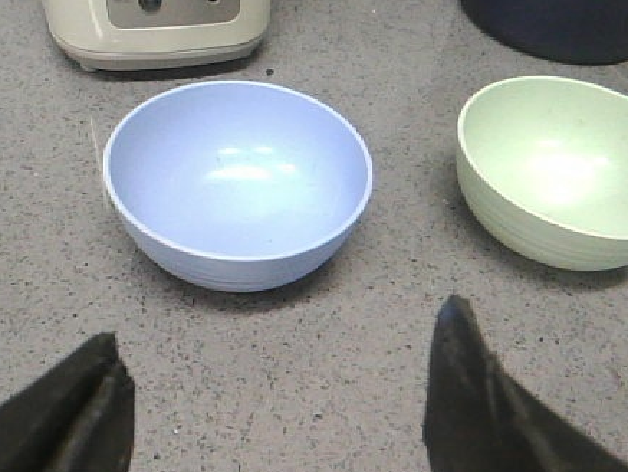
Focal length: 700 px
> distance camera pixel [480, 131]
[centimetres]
41.5 cm
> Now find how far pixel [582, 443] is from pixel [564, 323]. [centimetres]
30.7 cm
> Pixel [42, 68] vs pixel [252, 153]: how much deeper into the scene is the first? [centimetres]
6.9 cm
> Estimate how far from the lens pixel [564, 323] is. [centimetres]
37.4 cm
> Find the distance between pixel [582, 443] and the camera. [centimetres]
8.4 cm
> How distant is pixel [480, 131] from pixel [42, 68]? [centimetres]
29.3 cm
